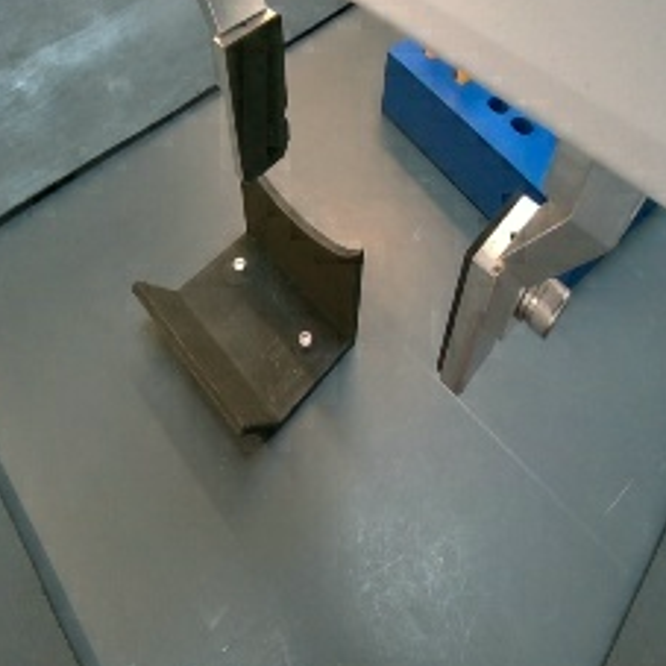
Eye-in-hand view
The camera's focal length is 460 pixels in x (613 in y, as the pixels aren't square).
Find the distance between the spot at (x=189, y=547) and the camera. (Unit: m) 0.275 m.
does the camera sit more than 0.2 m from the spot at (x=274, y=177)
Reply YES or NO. YES.
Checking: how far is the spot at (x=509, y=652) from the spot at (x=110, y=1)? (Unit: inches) 20.0 in.
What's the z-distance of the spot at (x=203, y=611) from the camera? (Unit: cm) 25.9 cm.
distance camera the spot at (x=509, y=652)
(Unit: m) 0.254 m.
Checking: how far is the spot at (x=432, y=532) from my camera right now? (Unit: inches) 11.1 in.
